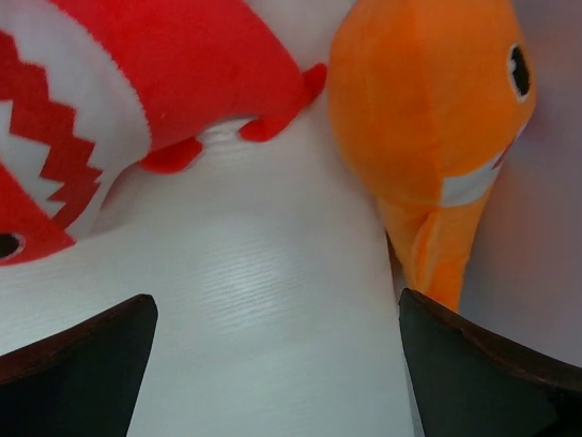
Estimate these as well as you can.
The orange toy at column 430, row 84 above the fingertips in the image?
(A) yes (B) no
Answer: A
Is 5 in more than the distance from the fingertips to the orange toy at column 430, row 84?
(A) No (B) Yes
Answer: B
